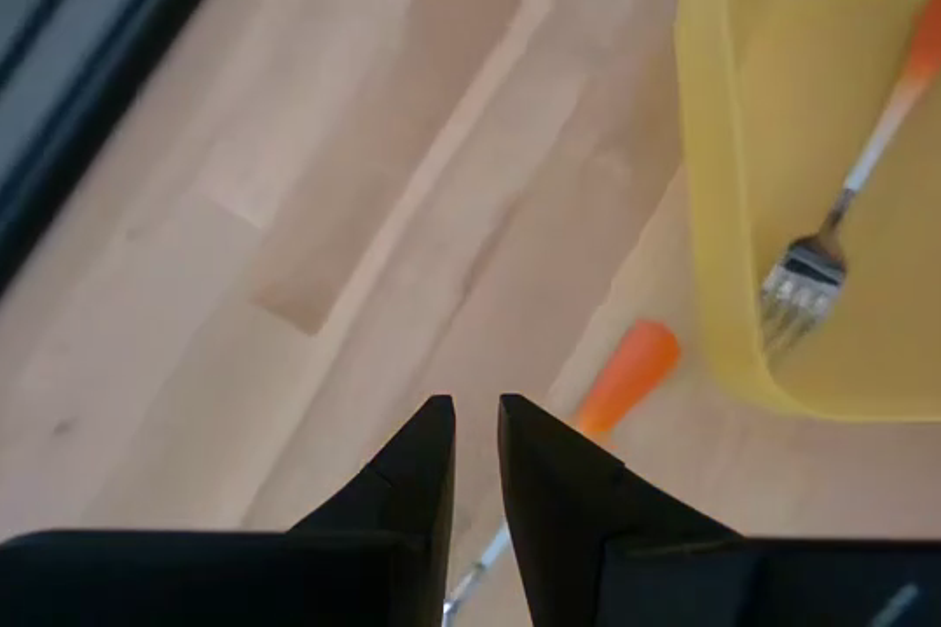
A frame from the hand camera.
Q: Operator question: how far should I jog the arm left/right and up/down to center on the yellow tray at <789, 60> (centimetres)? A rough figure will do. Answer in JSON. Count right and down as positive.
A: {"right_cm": 14, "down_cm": -8}
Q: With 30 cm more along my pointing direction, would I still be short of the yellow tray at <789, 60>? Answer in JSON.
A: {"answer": false}
